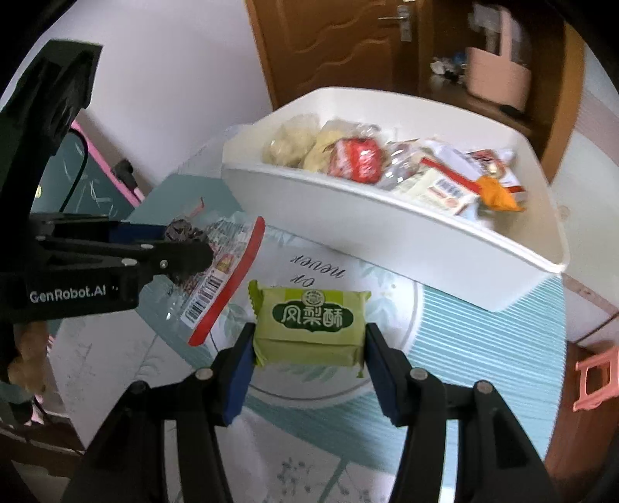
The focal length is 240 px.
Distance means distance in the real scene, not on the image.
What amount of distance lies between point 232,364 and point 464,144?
0.360 metres

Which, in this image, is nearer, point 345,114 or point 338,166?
point 338,166

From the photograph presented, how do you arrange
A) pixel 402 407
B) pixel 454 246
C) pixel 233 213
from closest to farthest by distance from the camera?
1. pixel 402 407
2. pixel 454 246
3. pixel 233 213

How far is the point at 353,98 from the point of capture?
28.6 cm

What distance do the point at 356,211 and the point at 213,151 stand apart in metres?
0.376

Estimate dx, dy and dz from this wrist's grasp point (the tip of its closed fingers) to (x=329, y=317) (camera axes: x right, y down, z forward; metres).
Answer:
(0.008, -0.013, -0.021)

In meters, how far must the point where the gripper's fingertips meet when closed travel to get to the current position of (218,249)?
0.072

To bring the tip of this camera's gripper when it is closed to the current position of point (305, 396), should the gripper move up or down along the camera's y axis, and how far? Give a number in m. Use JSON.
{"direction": "down", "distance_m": 0.057}

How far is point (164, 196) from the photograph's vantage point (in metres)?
0.339

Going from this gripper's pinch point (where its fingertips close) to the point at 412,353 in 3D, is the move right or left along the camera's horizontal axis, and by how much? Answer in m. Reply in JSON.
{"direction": "right", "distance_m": 0.075}

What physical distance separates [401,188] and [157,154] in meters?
0.985

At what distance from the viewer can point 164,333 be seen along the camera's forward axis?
196mm

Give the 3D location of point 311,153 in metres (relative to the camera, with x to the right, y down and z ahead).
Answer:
(0.000, -0.120, 0.232)

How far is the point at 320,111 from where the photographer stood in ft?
1.015

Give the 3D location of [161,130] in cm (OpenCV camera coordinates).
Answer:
(-61.1, -55.3, 70.7)

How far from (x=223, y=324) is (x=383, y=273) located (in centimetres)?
14.6

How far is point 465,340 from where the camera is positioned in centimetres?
15.3

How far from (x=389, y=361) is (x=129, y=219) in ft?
1.462

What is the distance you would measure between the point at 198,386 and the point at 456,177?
23.9 centimetres

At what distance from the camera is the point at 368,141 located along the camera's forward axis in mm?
188

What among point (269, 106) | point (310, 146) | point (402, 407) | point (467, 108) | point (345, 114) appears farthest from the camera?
point (269, 106)

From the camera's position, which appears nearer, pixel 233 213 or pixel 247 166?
pixel 247 166

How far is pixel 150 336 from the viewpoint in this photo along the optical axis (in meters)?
0.196

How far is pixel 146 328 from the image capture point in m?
0.202

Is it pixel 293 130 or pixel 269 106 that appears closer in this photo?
pixel 293 130

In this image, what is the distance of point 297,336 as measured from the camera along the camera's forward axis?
102 mm

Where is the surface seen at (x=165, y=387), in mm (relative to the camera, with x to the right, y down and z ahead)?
(-53, 45, 66)
